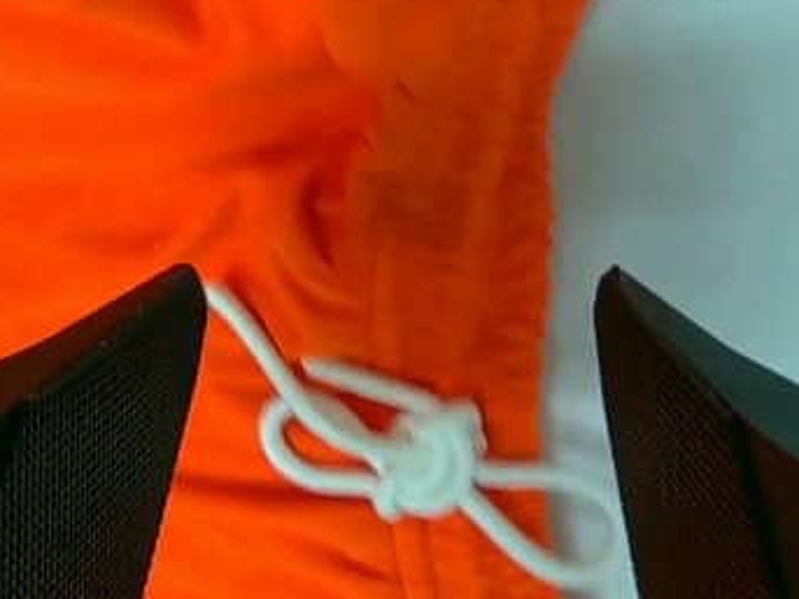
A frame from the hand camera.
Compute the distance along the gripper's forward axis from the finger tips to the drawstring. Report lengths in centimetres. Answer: Only counting the approach direction, the drawstring is forward of the fingertip plane by 1.4 centimeters.
